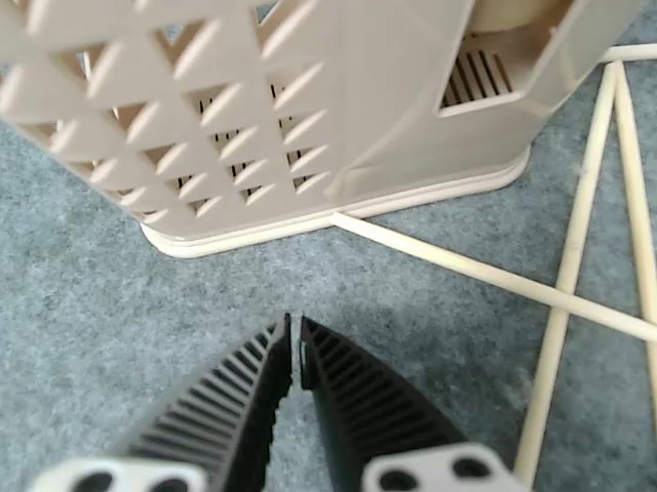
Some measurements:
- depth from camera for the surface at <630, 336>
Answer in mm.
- The surface at <630, 336> has a depth from the camera of 153 millimeters.
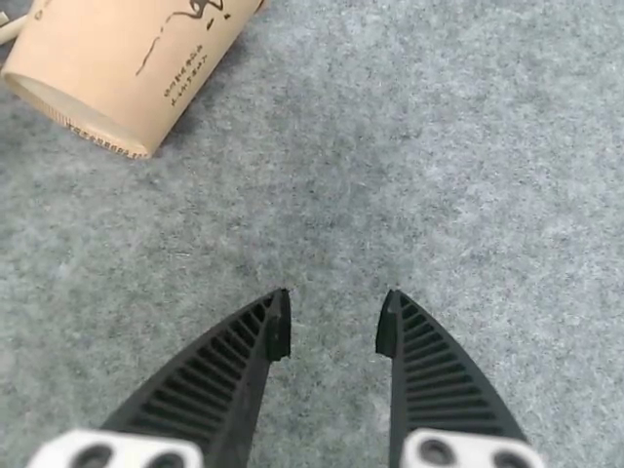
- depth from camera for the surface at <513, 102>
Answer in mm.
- The surface at <513, 102> has a depth from the camera of 212 millimeters.
